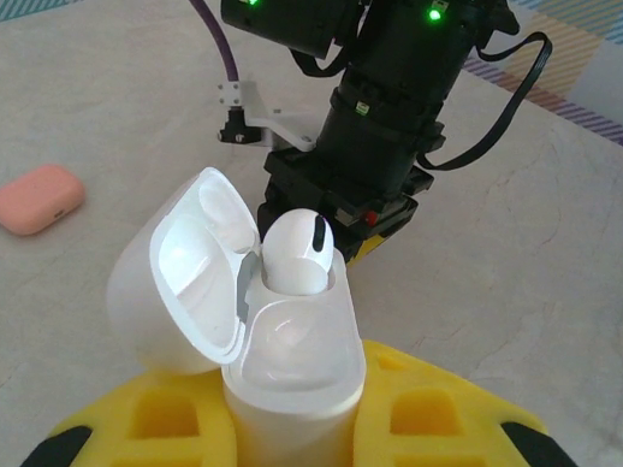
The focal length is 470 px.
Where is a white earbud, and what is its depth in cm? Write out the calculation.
Position in the image: (298, 246)
Edge pixels: (262, 252), (332, 252)
Size in pixels = 332 − 262 = 70 px
Real size ≈ 1.4 cm
Depth = focal length × real size ÷ size in pixels = 470 × 1.4 ÷ 70 = 9.4 cm
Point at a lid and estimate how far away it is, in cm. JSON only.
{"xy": [196, 297], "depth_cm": 6.8}
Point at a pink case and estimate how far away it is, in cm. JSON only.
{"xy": [34, 201], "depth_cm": 32.8}
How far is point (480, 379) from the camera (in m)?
0.307
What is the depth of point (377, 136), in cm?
24.7
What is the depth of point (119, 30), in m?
0.550
